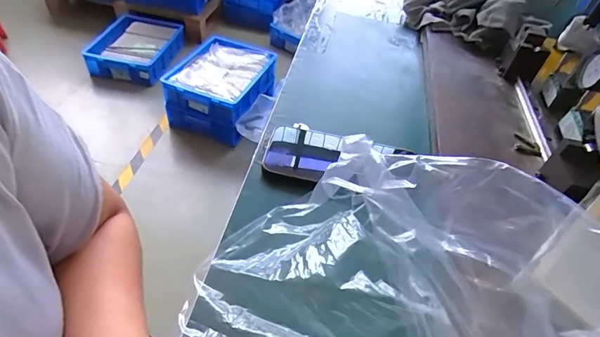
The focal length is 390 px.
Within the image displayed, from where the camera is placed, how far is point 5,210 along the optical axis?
0.707 ft

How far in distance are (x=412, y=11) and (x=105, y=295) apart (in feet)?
2.140

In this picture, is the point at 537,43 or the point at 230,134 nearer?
the point at 537,43

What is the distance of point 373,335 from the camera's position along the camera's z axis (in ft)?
0.836

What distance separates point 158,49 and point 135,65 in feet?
0.449

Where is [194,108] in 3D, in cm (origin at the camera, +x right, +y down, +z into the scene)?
(-39.4, -22.6, 147.1)

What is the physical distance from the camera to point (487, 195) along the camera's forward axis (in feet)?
0.837

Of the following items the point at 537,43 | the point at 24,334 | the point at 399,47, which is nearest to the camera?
the point at 24,334

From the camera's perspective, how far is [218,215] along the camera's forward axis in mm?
1458

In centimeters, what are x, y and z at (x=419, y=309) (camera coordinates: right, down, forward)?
(7.2, 8.5, 23.8)

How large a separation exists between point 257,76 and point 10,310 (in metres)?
1.451

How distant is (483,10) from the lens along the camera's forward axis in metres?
0.593

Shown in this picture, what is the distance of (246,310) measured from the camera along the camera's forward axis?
285 mm

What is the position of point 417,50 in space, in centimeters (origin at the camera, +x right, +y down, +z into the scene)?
(18.9, -19.0, 62.8)

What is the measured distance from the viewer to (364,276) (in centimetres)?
25.3

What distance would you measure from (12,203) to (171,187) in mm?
1315

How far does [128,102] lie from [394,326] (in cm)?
178.4

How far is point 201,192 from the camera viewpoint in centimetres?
149.6

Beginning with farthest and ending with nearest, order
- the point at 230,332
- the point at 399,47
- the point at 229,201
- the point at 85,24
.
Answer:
the point at 85,24 > the point at 229,201 > the point at 399,47 > the point at 230,332

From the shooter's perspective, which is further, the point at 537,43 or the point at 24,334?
the point at 537,43

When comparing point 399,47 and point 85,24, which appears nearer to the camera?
point 399,47

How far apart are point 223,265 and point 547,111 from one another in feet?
1.481

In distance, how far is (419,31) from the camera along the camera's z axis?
66.9cm
